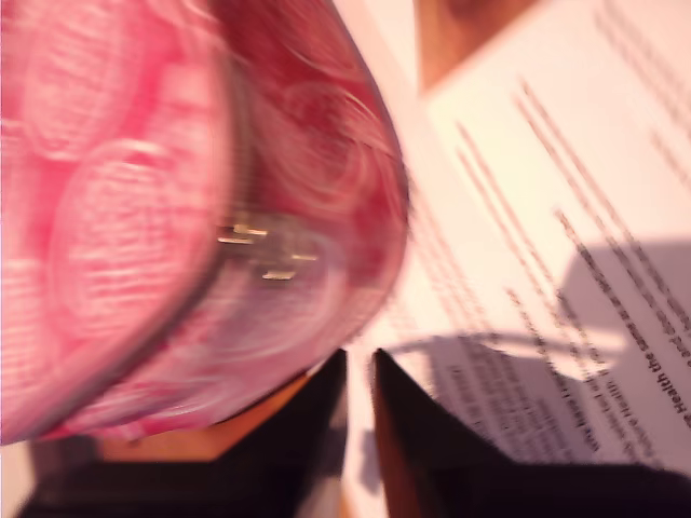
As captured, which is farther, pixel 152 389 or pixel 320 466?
pixel 152 389

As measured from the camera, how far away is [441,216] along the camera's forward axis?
183 mm

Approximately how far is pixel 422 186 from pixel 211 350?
0.099 m

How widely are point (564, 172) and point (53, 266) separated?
0.529ft

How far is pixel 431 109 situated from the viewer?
0.193m

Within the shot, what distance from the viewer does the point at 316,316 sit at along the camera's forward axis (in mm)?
166

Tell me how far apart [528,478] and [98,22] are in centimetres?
16.6

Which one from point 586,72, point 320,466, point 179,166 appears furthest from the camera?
point 586,72

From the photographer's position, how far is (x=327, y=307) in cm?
16.6

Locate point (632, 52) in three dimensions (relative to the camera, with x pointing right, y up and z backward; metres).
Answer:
(0.087, 0.065, -0.152)

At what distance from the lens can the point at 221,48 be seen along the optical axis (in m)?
0.131

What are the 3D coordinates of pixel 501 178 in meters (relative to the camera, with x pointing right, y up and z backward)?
(0.052, 0.029, -0.172)

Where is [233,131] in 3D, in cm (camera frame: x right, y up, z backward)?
(-3.0, 3.3, -12.4)

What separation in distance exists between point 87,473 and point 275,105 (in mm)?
111

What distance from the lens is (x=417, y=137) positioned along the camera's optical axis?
0.640ft

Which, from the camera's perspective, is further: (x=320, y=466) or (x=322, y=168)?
(x=322, y=168)

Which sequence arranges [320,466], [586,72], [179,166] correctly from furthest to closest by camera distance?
[586,72], [179,166], [320,466]

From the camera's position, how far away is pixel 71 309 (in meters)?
0.138

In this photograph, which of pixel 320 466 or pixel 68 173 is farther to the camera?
pixel 68 173

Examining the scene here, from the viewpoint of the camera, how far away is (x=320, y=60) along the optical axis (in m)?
0.182

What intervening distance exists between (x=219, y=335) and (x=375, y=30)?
151 mm

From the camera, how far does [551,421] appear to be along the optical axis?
14.9 centimetres

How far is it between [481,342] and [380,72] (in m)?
0.122
